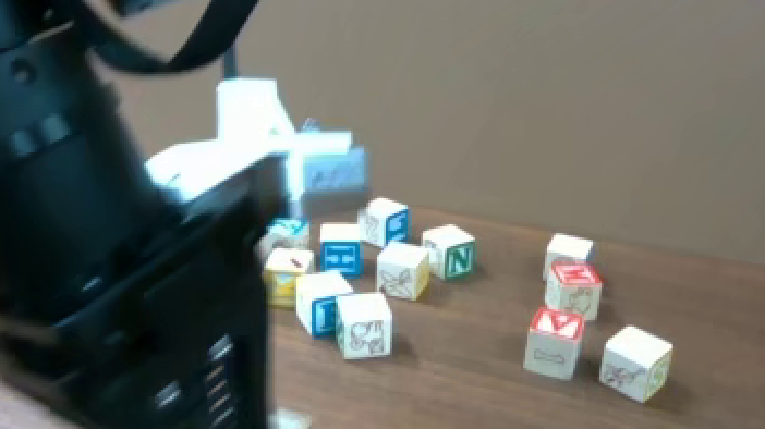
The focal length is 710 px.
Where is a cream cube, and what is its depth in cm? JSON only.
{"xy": [635, 369], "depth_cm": 41.5}
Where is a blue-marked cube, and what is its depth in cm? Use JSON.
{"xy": [325, 286], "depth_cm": 46.5}
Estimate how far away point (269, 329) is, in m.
0.22
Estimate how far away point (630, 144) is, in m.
0.58
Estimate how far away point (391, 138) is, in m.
0.65
